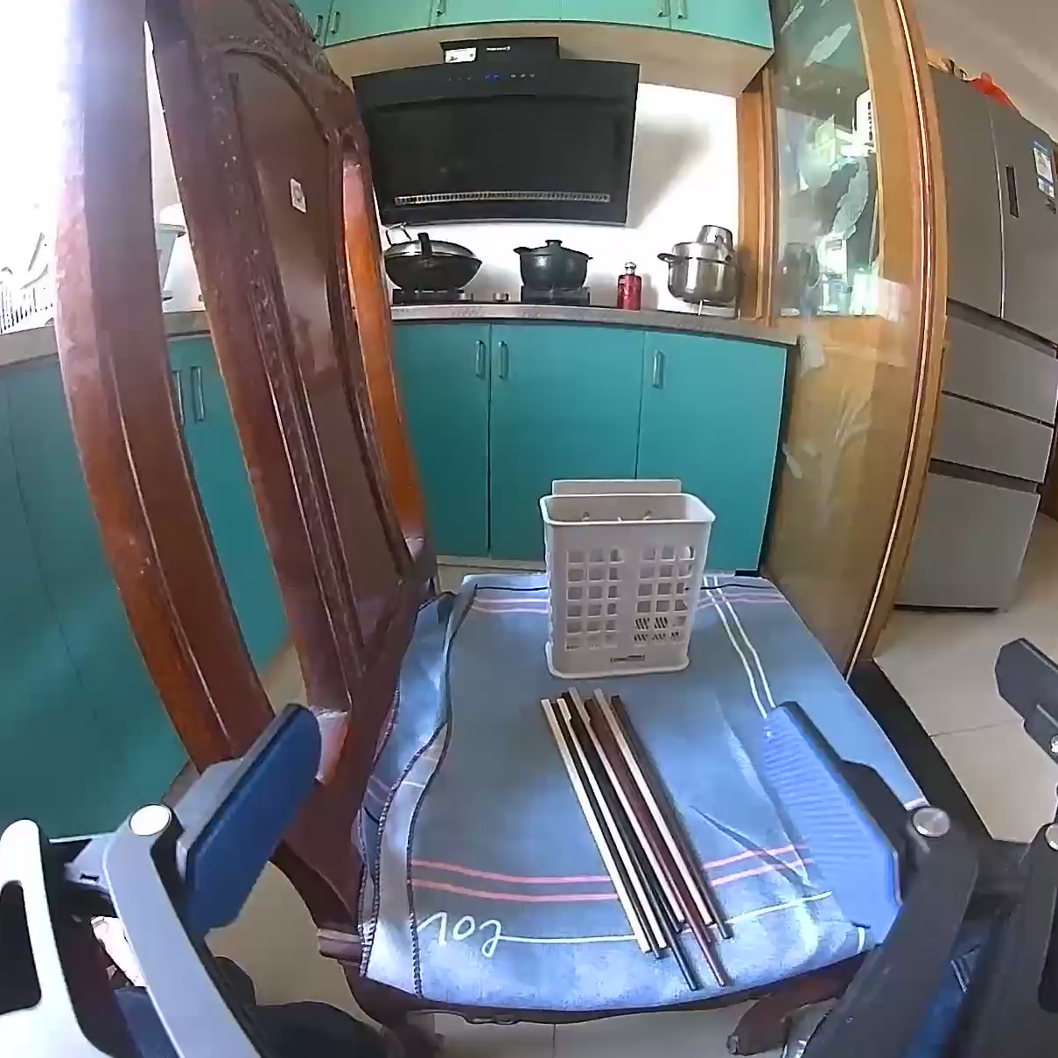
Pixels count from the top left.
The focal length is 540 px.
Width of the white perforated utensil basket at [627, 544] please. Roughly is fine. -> ~137 millimeters
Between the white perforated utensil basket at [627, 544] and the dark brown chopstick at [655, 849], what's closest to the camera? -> the dark brown chopstick
